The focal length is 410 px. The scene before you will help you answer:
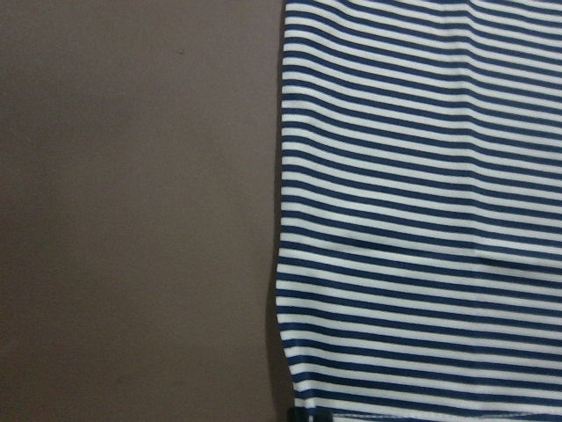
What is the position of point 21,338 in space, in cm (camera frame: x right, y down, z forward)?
(-10.0, 4.8, 15.7)

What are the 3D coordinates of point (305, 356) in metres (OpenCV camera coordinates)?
(0.010, 0.058, 0.167)

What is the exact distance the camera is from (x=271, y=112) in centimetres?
18.1

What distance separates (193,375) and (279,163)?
0.095 metres

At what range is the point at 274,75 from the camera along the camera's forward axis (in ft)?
0.601

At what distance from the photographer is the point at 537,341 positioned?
184 mm

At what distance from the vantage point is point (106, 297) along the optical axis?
163 mm

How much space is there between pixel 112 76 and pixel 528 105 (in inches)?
7.77

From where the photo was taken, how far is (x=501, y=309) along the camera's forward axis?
18.3 cm

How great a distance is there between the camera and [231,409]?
0.163m

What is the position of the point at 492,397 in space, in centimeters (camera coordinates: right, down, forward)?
(9.1, 8.0, 17.6)

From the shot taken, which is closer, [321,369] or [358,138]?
[321,369]

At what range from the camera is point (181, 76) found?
178 millimetres

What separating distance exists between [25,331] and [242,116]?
0.402ft

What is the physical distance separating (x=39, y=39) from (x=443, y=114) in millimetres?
184

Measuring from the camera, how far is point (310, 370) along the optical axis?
0.546 feet

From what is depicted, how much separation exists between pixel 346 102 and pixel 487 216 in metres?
0.085

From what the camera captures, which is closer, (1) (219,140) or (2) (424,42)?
(1) (219,140)

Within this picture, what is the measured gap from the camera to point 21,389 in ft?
0.507

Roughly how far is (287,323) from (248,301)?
19 mm
